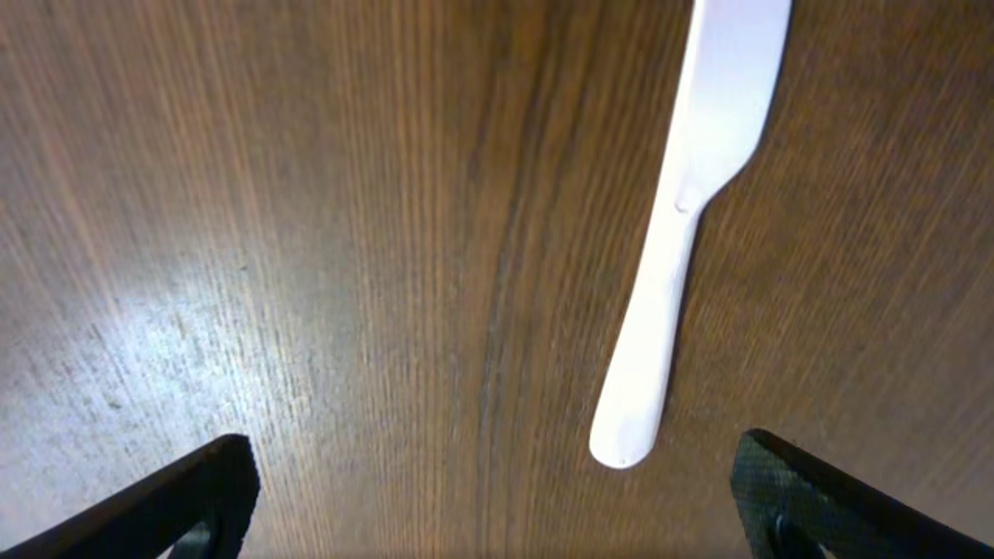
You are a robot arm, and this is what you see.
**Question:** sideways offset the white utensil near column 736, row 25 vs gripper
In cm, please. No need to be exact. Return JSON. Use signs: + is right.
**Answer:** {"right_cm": 5}

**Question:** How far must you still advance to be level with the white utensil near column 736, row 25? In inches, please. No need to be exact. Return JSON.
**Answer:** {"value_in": 2}

